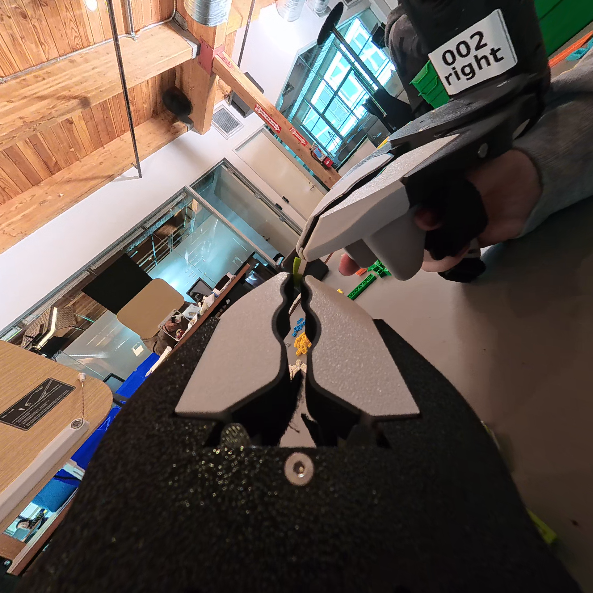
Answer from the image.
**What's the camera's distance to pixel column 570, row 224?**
15.9cm.

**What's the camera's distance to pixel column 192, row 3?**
225.4cm.

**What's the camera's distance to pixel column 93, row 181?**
339.0cm.

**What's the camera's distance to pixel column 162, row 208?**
386.5cm.

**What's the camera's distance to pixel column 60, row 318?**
136.4cm.

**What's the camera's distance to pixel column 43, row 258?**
304.6cm.

